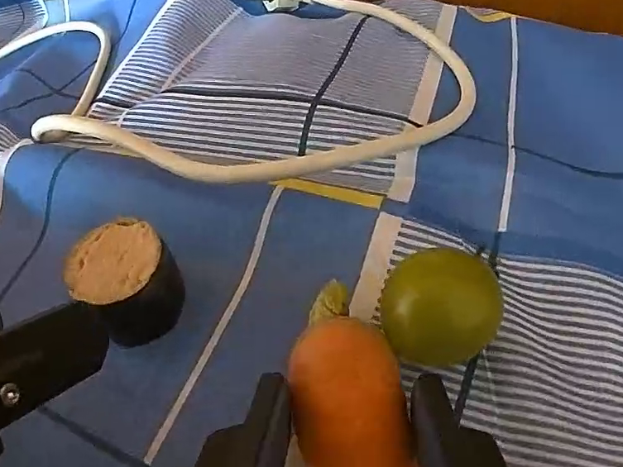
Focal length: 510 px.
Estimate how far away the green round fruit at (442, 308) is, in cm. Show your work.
True size ≈ 3.1 cm
Endpoints: (382, 293), (500, 323)
Size in the image = sqrt((500 - 382)^2 + (323 - 293)^2) = 122 px
Distance = focal length * true size / size in the image = 510 * 3.1 / 122 = 13.0 cm
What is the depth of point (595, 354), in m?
0.135
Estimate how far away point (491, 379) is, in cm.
13.4
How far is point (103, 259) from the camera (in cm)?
14.2
